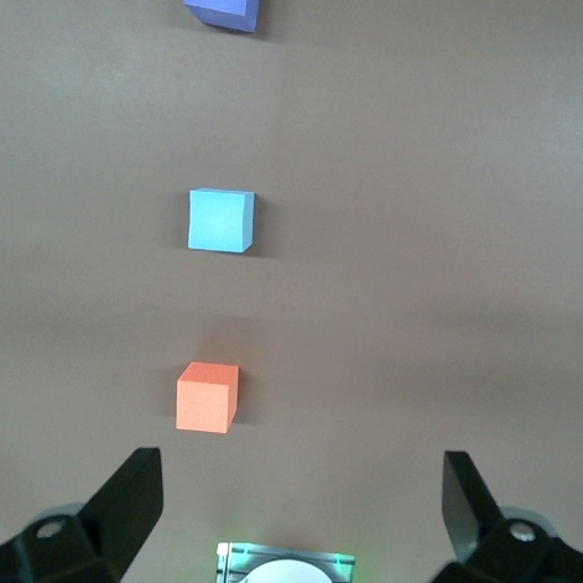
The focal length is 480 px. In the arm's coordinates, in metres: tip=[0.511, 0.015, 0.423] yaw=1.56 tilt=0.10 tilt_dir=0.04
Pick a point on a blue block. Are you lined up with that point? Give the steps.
Blue block: pixel (222, 220)
Where the gripper would land: (323, 261)
Gap right in the picture ≈ -0.106 m
Gap up in the picture ≈ 0.055 m
Picture right, in the arm's axes = (cos(yaw), sin(yaw)) = (cos(1.56), sin(1.56)) = (0.011, 1.000)
Picture up, in the arm's axes = (-sin(yaw), cos(yaw)) = (-1.000, 0.011)
Move = gap right * picture right + gap up * picture up = -0.106 * (0.011, 1.000) + 0.055 * (-1.000, 0.011) = (-0.056, -0.105) m
Goal = tip + move = (0.511, 0.015) + (-0.056, -0.105) = (0.455, -0.090) m
Distance to move = sqrt((-0.056)^2 + (-0.105)^2) = 0.119 m
Lined up (within 0.02 m)? 0.119 >= 0.02, so no
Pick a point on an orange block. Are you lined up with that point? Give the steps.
Orange block: pixel (207, 397)
Where the gripper would land: (323, 261)
Gap right in the picture ≈ -0.138 m
Gap up in the picture ≈ -0.150 m
Picture right, in the arm's axes = (cos(yaw), sin(yaw)) = (cos(1.56), sin(1.56)) = (0.011, 1.000)
Picture up, in the arm's axes = (-sin(yaw), cos(yaw)) = (-1.000, 0.011)
Move = gap right * picture right + gap up * picture up = -0.138 * (0.011, 1.000) + (-0.150) * (-1.000, 0.011) = (0.148, -0.140) m
Goal = tip + move = (0.511, 0.015) + (0.148, -0.140) = (0.659, -0.125) m
Distance to move = sqrt(0.148^2 + (-0.140)^2) = 0.204 m
Lined up (within 0.02 m)? 0.204 >= 0.02, so no
